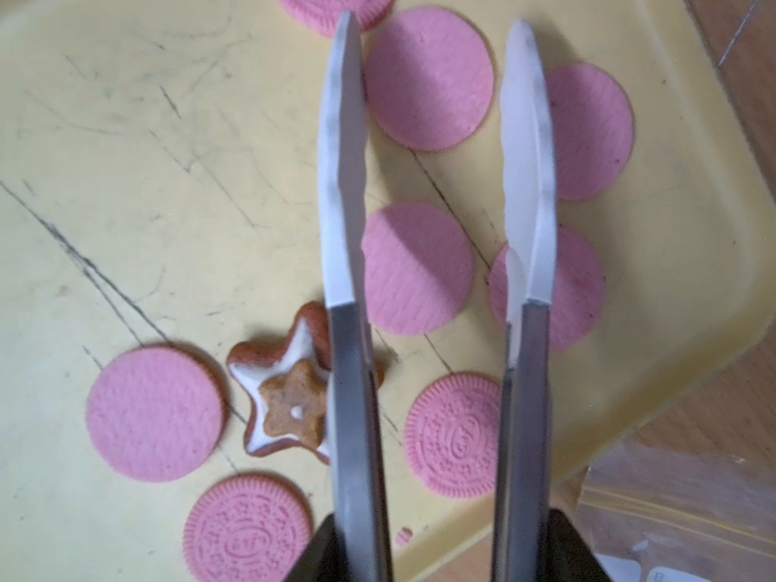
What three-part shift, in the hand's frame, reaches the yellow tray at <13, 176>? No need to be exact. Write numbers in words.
Thirteen centimetres left; six centimetres up; seven centimetres forward
